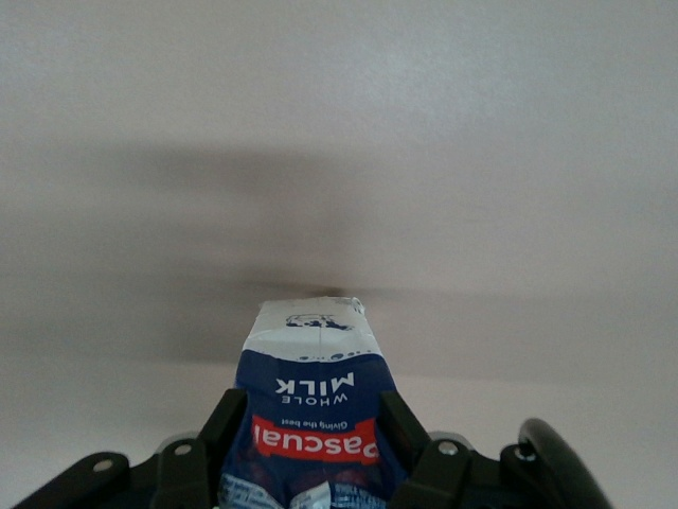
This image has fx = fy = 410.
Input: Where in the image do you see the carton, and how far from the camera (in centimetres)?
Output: (313,365), 15.6 cm
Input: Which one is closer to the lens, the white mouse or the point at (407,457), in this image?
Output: I can't see the white mouse here.
